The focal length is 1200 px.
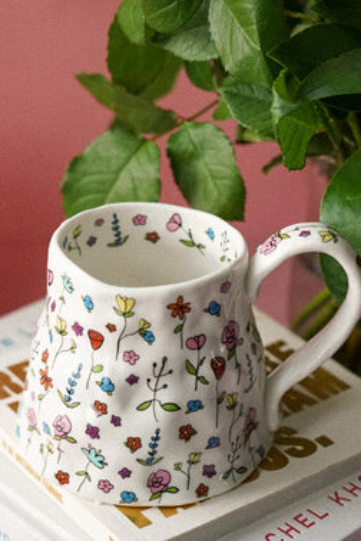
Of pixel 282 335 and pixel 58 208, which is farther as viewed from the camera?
pixel 58 208

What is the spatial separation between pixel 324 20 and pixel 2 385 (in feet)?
0.87

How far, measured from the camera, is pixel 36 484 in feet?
2.03

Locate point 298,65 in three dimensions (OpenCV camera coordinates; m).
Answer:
(0.06, -0.10, 0.60)

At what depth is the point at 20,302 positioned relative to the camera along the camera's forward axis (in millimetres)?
991

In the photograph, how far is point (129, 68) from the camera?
0.72 m

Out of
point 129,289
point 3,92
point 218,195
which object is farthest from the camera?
point 3,92

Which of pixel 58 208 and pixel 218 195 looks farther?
pixel 58 208

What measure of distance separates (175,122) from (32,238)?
13.8 inches

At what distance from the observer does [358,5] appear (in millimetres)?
605

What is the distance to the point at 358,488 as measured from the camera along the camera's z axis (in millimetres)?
634

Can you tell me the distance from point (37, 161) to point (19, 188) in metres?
0.03

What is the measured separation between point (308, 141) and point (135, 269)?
12 centimetres

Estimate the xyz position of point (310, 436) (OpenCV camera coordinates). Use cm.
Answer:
(7, 9, 65)

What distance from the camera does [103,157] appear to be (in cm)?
72

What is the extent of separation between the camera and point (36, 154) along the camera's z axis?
3.45ft

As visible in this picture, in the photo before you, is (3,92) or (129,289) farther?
(3,92)

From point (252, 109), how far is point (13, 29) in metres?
0.44

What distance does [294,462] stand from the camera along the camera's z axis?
63 centimetres

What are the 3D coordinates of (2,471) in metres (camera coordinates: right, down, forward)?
(-0.09, 0.10, 0.63)

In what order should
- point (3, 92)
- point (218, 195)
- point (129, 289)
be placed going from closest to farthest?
point (129, 289) < point (218, 195) < point (3, 92)

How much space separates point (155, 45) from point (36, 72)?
1.17 feet

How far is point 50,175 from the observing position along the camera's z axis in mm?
1056
